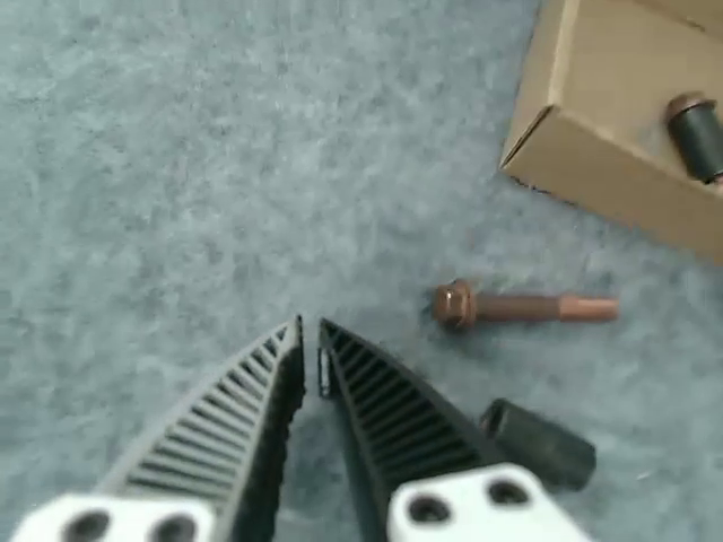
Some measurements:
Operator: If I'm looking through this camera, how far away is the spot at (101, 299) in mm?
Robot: 162 mm.
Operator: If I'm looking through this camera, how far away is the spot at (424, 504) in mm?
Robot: 73 mm.
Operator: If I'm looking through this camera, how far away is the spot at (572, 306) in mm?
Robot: 182 mm.
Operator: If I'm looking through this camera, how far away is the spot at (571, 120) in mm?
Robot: 175 mm.
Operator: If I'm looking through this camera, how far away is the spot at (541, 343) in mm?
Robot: 182 mm.
